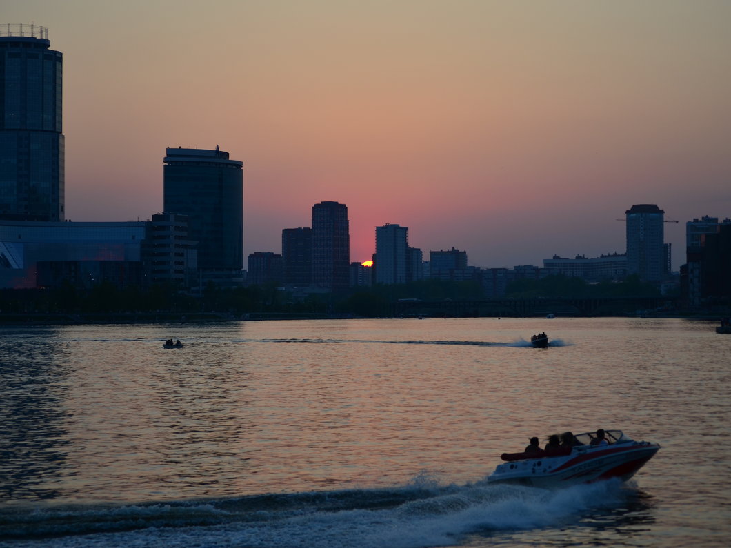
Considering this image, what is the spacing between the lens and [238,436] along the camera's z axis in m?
63.1

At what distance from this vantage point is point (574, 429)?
64.4 m

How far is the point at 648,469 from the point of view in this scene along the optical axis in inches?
1942

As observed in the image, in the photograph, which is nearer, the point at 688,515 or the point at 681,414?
the point at 688,515

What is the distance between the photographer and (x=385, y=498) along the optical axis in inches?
1696

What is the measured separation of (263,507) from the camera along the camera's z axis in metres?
41.8

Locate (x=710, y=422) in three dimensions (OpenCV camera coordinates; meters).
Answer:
(23.66, 10.17, 67.77)

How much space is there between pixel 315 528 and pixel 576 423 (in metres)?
33.4

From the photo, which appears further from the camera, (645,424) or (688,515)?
(645,424)

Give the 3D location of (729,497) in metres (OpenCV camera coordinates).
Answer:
(16.05, 9.84, 43.53)

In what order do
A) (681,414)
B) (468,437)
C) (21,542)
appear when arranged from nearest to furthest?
(21,542)
(468,437)
(681,414)

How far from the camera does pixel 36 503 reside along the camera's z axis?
1696 inches

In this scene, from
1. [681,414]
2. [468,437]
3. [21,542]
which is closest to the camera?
[21,542]

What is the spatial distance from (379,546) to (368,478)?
1188 centimetres

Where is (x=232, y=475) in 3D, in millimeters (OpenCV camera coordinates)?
(-6620, 10029, 49285)

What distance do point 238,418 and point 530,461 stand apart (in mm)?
33847

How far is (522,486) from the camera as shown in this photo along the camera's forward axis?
43.6 metres

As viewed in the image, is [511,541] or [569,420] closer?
[511,541]

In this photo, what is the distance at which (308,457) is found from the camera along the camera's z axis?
179 feet

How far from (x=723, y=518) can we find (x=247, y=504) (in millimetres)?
19604

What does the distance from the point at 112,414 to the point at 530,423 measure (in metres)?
32.1

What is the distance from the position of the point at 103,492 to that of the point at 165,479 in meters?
3.65

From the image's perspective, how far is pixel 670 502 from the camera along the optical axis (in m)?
42.8
